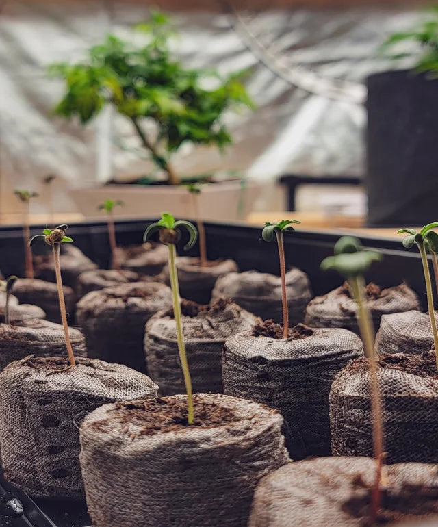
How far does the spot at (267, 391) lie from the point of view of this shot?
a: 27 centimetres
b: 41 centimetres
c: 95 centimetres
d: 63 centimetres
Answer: a
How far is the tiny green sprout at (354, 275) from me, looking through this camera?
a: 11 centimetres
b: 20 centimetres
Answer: b
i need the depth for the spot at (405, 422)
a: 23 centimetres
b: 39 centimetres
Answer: a
